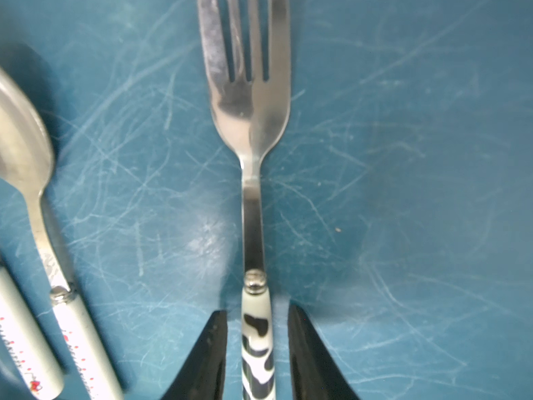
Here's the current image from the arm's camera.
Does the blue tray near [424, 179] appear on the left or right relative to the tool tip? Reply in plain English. With the gripper as reference, the blue tray near [424, 179] sits to the right.
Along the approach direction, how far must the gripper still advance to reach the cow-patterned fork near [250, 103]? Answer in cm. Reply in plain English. The along-axis distance from the fingertips to the cow-patterned fork near [250, 103] works out to 1.5 cm.
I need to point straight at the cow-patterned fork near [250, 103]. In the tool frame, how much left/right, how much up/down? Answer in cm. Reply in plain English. To line the gripper up with the cow-patterned fork near [250, 103] in its own frame, it should move 0.2 cm left and 7.9 cm up.
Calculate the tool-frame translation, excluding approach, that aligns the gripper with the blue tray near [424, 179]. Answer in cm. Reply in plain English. In the gripper's own frame, pointing the fingers straight at the blue tray near [424, 179] calls for a shift of 5.6 cm right and 5.7 cm up.
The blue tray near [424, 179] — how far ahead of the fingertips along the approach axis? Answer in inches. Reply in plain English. For the fingertips to be even with the blue tray near [424, 179], the arm must advance 0.3 in.
